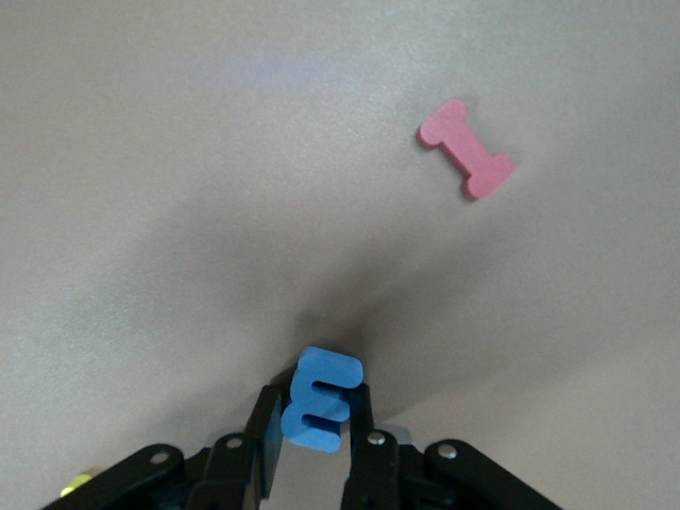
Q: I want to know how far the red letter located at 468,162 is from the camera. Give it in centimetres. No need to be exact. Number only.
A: 13
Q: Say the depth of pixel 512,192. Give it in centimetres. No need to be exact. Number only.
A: 14
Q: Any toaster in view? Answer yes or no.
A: no
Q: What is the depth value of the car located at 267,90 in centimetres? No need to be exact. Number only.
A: no car in this image
